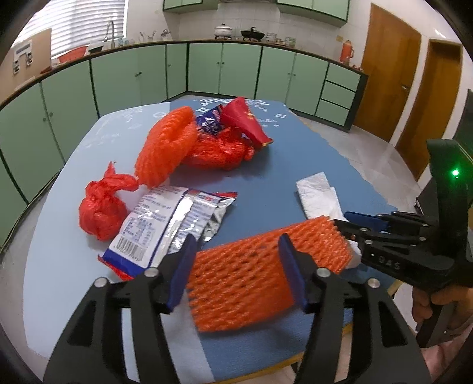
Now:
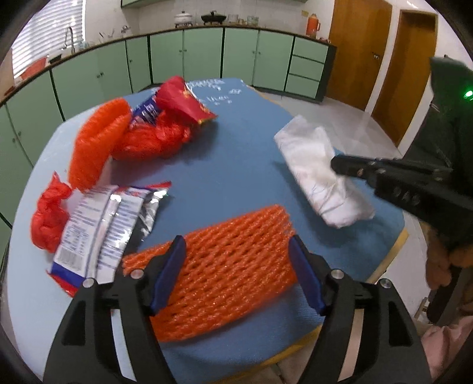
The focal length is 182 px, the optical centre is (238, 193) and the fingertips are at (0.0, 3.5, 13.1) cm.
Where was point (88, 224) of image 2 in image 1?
[155, 219]
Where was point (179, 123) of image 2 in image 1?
[241, 140]
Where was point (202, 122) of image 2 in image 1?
[265, 144]
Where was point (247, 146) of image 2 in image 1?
[297, 171]
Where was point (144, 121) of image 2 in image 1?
[205, 133]
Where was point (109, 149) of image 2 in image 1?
[185, 153]
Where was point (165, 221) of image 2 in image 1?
[227, 226]
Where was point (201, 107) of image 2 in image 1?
[262, 130]
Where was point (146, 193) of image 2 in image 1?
[217, 199]
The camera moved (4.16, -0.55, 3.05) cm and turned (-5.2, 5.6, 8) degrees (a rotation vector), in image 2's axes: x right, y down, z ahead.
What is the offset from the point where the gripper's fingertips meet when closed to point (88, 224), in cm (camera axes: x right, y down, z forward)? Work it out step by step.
Same point in image 1: (155, 219)
Lens distortion: too large to triangulate
Depth ≈ 11.2 cm
Right of the camera ≈ -12.5 cm
Down from the camera ≈ 2.6 cm
Offset = (right, down, depth) − fingertips = (-12.5, 2.6, 11.2) − (0.0, 3.5, 13.1) = (-12.5, -0.9, -1.9) cm
Is that point where the fingertips would close? no
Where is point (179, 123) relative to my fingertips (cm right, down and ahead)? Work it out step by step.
Same point in image 1: (241, 140)
Lens distortion: too large to triangulate
Depth ≈ 19.0 cm
Right of the camera ≈ -6.8 cm
Down from the camera ≈ -8.1 cm
Offset = (right, down, depth) − fingertips = (-6.8, -8.1, 19.0) − (0.0, 3.5, 13.1) = (-6.8, -11.6, 5.9) cm
Is that point where the fingertips would close? no
